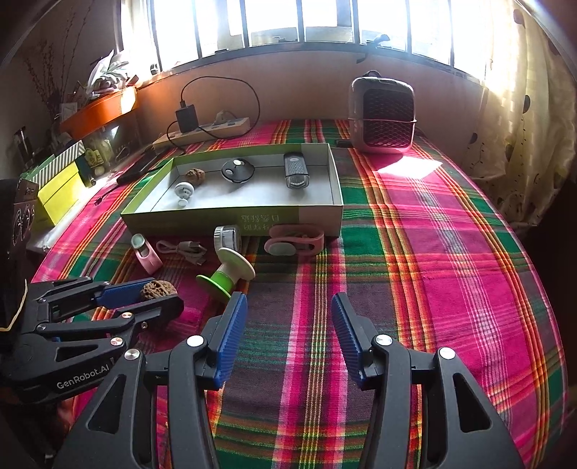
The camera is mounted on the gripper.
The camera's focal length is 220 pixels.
Input: What is the Euclidean distance between the spot at (256, 239) and the spot at (118, 280)? (in millimeters)
Output: 156
Input: What is the Euclidean distance between the spot at (268, 345) and the spot at (141, 153)? (in millimeters)
Output: 649
Input: What is the Euclidean distance between the spot at (362, 308) and the spot at (118, 151)? (in millimeters)
Output: 711
Input: Depth estimate for the spot at (256, 239), please. (in millimeters)
Output: 207
